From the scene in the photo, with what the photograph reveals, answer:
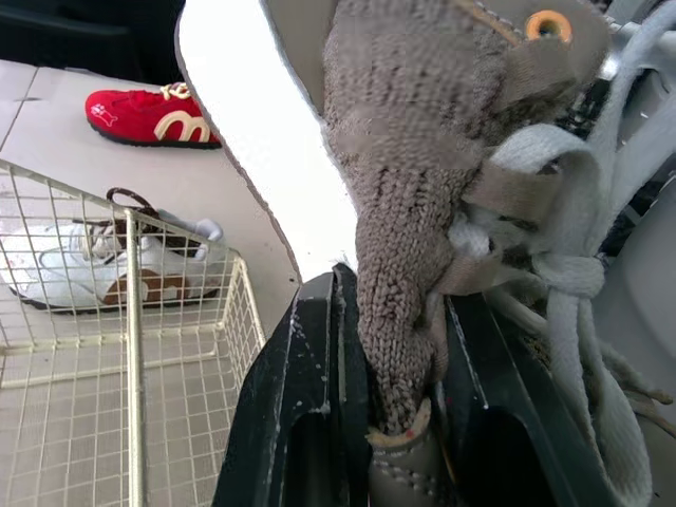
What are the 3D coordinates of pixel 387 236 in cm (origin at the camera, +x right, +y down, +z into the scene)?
(0.7, -0.2, 6.6)

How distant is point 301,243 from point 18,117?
50.6cm

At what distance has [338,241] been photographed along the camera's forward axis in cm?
9.9

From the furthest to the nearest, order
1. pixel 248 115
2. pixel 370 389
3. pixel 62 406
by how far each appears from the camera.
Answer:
pixel 62 406 → pixel 248 115 → pixel 370 389

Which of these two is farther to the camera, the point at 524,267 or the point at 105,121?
the point at 105,121

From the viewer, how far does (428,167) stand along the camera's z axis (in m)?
0.067

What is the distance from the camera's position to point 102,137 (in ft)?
1.540

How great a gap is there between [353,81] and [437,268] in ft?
0.127

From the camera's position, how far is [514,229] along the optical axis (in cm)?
7.3

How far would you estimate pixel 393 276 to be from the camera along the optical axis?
0.211 ft

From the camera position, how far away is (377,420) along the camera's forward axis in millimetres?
63

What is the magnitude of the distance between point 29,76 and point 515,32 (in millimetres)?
659

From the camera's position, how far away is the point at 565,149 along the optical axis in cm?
6.6

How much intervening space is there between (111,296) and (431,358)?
11.47 inches

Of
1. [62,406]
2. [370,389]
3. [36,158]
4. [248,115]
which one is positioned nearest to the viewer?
[370,389]

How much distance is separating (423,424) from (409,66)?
0.060 m

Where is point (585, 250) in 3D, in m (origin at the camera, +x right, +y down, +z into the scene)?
(0.044, 0.000, 0.074)

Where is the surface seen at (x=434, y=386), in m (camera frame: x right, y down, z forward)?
(0.014, 0.021, 0.064)

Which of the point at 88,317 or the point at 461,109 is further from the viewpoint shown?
the point at 88,317

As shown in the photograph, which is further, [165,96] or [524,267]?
[165,96]

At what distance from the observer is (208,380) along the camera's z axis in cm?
30.6

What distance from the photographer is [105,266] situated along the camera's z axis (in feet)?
0.932

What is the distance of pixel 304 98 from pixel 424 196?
54 mm
